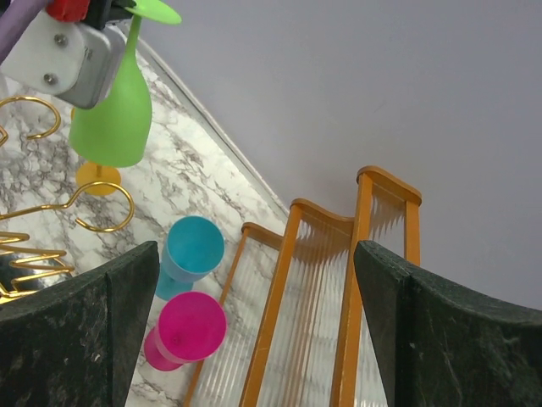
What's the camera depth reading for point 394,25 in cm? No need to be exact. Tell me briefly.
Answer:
The camera is 47 cm from point 394,25.
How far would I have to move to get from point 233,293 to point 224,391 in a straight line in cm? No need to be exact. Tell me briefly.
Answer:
Somewhere around 16 cm.
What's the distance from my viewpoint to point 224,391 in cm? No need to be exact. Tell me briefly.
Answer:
Depth: 53 cm.
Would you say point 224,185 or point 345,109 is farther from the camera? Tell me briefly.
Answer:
Probably point 224,185.
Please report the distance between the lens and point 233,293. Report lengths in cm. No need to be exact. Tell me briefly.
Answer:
It's roughly 62 cm from the lens.
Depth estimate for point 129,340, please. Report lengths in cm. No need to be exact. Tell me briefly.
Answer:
That's 12 cm.
